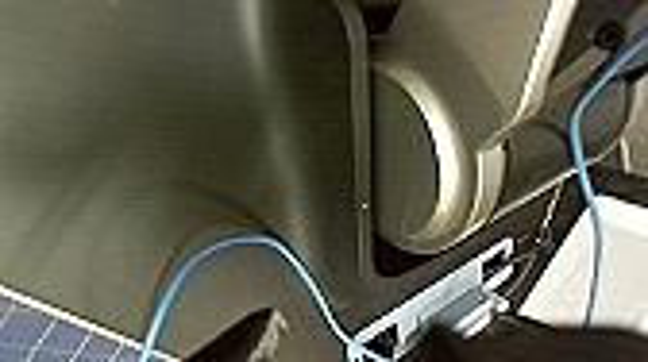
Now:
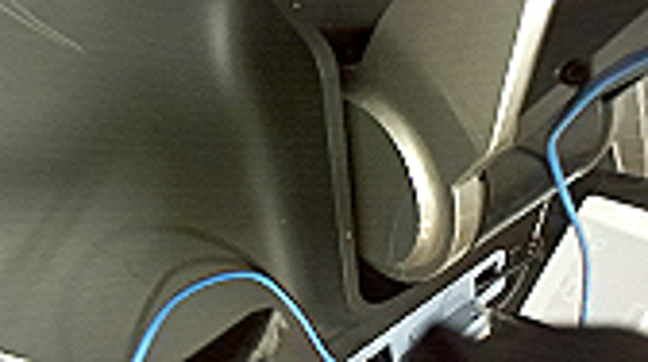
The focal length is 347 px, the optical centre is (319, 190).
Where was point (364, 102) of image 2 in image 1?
[391, 70]
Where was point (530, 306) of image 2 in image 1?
[530, 305]
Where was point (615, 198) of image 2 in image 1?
[623, 198]
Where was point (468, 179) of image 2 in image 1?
[492, 145]
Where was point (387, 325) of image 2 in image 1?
[397, 302]
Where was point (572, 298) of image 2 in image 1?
[576, 296]
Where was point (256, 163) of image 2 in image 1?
[278, 130]
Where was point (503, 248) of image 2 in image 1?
[511, 236]
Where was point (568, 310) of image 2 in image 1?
[571, 309]
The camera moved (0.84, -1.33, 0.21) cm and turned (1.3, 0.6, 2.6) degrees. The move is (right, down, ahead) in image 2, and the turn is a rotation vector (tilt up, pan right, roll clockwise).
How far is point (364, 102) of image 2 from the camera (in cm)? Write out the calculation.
Same point in image 1: (391, 70)
Lens distortion: small
With the camera's turn undone = (391, 70) rotated by (-1.3, -0.6, -2.6) degrees = (381, 76)
Parallax in y = 76 - 102 = -26 px
Pixels from centre = 76 - 190 = -114 px
Depth = (focal length * move down - pixels from centre * move ahead) / parallax = (347 * (-1.33) - (-114) * 0.21) / (-26) = (-461.51 - (-23.94)) / (-26) = -437.57 / (-26) = 16.8 cm
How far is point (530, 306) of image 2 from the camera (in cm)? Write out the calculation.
Same point in image 1: (530, 305)
Lens distortion: small
With the camera's turn undone = (530, 305) rotated by (-1.3, -0.6, -2.6) degrees = (532, 303)
Parallax in y = 303 - 306 = -3 px, too small to triangulate
Depth by eye: about 79.2 cm
